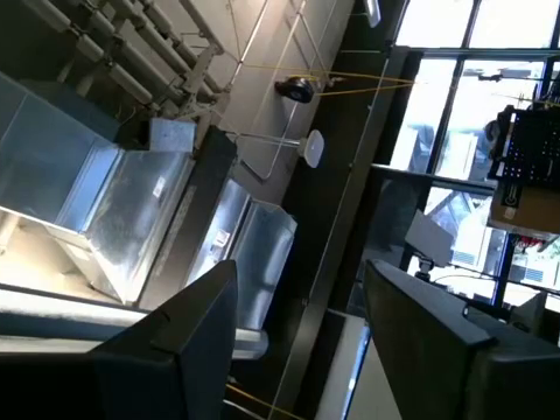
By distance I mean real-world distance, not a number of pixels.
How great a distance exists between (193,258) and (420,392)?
240.3 cm

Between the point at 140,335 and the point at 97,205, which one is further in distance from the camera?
the point at 97,205

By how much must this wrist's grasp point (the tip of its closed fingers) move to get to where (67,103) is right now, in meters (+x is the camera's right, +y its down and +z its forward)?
(-0.944, -0.488, 1.507)

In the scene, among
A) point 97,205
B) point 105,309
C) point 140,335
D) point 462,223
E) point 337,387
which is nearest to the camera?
point 140,335

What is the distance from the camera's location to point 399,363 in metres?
0.083

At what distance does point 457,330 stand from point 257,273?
3.176 m

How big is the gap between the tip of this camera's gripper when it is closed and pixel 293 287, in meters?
3.520

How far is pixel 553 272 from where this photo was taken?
320.5 cm

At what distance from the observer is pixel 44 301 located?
4.518 ft

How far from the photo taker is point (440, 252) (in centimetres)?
337.6

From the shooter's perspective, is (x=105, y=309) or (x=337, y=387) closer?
(x=105, y=309)

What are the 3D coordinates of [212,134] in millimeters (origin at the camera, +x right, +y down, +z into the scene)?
(-464, -518, 2583)

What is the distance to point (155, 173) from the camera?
6.956 feet

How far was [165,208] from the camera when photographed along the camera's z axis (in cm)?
224.2

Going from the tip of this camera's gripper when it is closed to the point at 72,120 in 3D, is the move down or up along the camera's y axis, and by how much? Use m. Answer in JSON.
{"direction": "up", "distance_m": 0.416}

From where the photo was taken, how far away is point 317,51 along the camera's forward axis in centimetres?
404.3

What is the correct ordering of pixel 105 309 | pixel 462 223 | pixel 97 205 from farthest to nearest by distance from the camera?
pixel 462 223 → pixel 97 205 → pixel 105 309

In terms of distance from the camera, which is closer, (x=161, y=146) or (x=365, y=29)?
(x=161, y=146)

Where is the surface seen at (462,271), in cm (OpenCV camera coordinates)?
(165.1, 55.5, 344.8)

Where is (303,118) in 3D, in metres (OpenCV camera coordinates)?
(0.252, -0.982, 4.051)

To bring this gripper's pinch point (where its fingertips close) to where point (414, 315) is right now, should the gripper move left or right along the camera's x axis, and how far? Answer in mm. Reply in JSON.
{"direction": "right", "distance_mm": 19}

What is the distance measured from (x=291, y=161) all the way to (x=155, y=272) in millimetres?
2099

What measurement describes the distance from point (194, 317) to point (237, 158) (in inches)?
104.44

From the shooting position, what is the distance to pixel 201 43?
2.593m

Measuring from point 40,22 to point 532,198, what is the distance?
2.660 m

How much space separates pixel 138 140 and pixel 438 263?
265.9cm

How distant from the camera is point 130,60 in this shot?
196.8 centimetres
